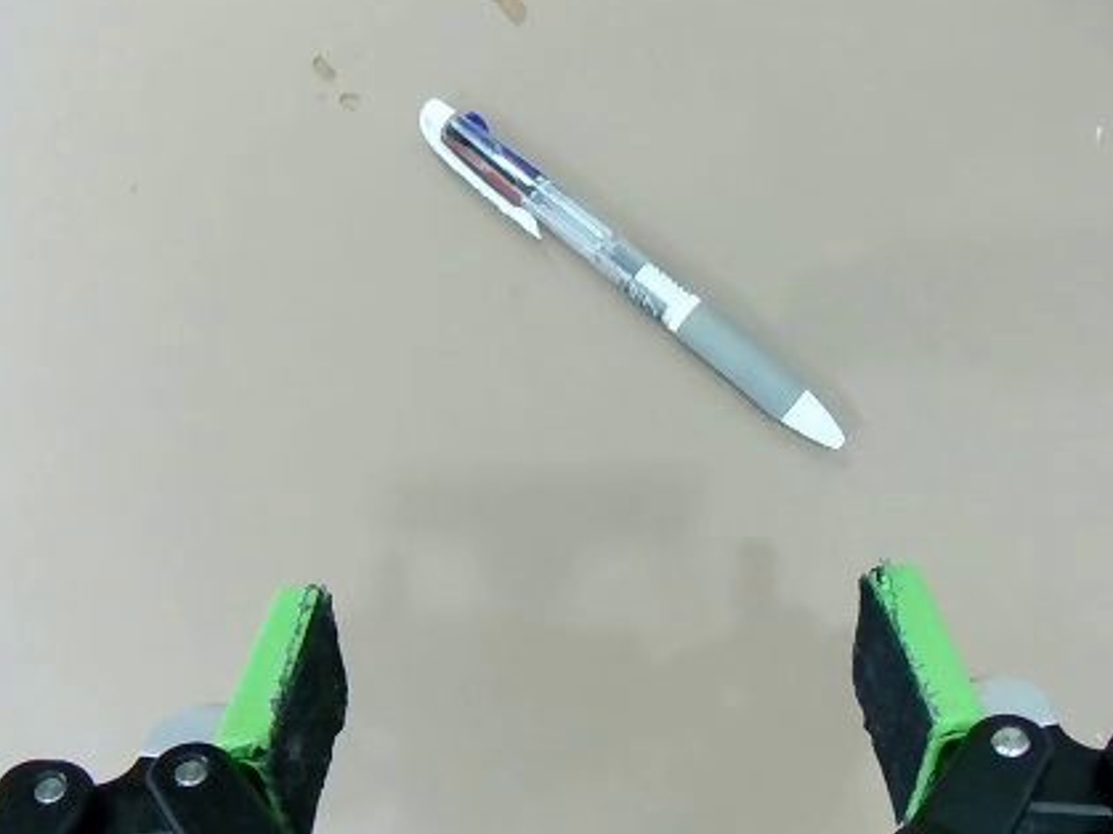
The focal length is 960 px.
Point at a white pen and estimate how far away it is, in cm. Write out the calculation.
Pixel: (628, 274)
Edge pixels: (423, 108), (834, 448)
Size in pixels = √((834 - 423)² + (448 - 108)²) = 533 px
Real size ≈ 14.1 cm
Distance = focal length × real size / size in pixels = 960 × 14.1 / 533 = 25.4 cm
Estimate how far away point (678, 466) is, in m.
0.244
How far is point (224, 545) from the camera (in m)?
0.259
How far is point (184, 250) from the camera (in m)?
0.270
